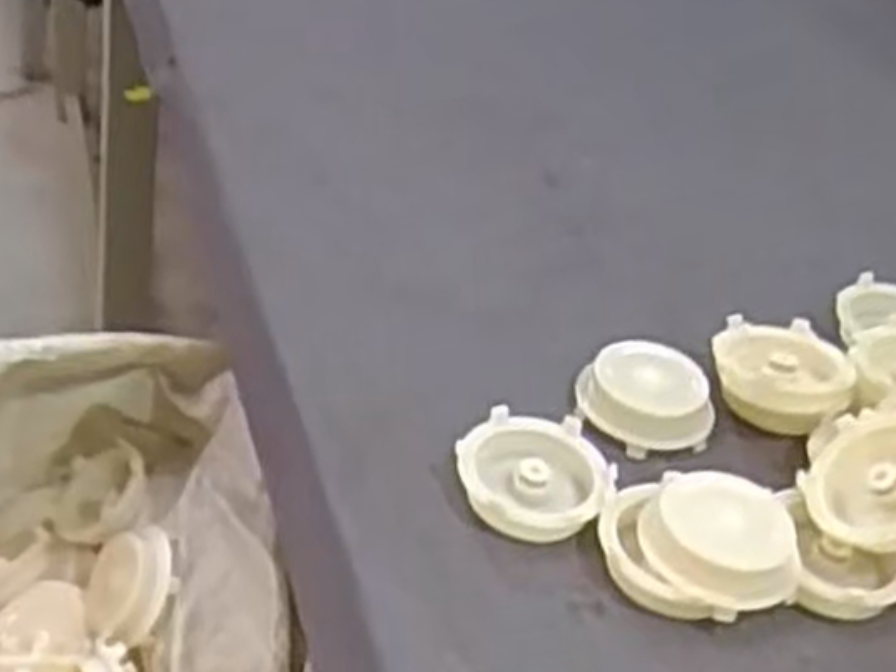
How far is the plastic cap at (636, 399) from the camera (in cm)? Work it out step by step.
Edge pixels: (575, 399), (712, 399)
Real span ≈ 5.7 cm
Span in pixels = 712 - 575 = 137 px
Focal length ≈ 1310 px
Depth = focal length * real span / span in pixels = 1310 * 5.7 / 137 = 54.5 cm
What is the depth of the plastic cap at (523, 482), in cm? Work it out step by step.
Edge pixels: (457, 473), (611, 474)
Real span ≈ 6.0 cm
Span in pixels = sqrt((611 - 457)^2 + (474 - 473)^2) = 154 px
Depth = focal length * real span / span in pixels = 1310 * 6.0 / 154 = 51.0 cm
